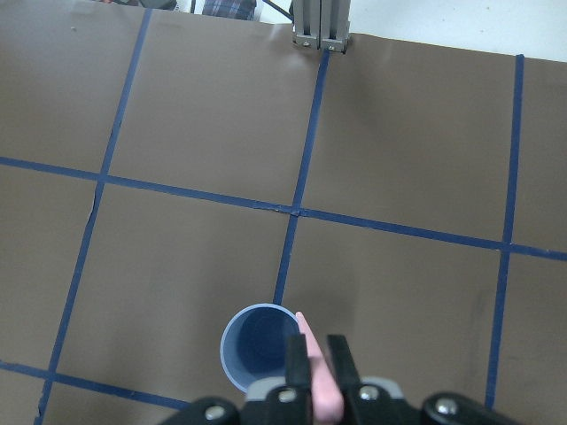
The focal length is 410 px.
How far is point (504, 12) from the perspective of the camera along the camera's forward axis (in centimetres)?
57.5

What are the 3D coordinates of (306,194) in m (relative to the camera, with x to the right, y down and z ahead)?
(0.026, -0.022, 0.491)

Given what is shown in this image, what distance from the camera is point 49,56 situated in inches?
21.58

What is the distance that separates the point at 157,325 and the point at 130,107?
27.4cm

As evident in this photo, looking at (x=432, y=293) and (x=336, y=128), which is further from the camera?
(x=336, y=128)

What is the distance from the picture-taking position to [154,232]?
49.5cm

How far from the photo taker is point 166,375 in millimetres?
464

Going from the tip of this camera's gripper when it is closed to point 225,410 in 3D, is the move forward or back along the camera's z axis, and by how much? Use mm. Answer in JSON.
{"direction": "back", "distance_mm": 54}

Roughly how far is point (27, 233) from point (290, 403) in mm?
510

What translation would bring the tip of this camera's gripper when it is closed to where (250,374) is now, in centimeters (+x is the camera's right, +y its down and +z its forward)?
(-4.5, 9.7, 23.5)

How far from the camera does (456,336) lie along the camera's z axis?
1.480 feet

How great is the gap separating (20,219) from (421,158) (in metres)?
0.50

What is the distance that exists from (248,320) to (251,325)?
0.095 ft

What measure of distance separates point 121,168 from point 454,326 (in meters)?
0.43

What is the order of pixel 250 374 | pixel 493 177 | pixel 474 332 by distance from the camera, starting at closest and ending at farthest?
pixel 250 374, pixel 474 332, pixel 493 177

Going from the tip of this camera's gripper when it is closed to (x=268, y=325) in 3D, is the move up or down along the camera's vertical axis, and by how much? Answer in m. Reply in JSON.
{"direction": "down", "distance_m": 0.068}

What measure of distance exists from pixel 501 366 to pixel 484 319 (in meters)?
0.05

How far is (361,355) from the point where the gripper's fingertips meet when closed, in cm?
31.9

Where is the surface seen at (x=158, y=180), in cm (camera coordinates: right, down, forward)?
(-15.6, -4.0, 50.7)

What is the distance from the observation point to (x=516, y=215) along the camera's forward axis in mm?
470

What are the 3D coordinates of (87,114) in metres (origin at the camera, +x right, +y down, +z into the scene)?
(-0.254, -0.126, 0.528)

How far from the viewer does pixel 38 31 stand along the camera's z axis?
0.56 metres

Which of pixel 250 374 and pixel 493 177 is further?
pixel 493 177

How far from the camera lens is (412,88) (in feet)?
1.66

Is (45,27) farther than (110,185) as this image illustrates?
Yes

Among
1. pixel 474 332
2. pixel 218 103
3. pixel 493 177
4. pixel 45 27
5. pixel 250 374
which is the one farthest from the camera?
pixel 45 27

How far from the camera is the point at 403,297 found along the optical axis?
0.46 metres
